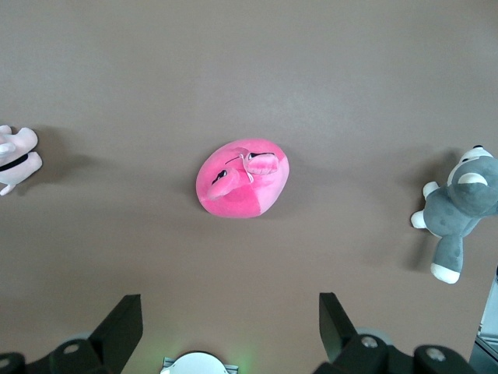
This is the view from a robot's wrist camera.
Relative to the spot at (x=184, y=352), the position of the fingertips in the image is higher.
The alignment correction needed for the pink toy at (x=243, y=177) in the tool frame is 0.1 centimeters to the right and 3.7 centimeters up.
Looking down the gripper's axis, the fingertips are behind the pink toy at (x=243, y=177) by 35.9 centimeters.
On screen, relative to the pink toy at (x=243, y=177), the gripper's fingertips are lower.
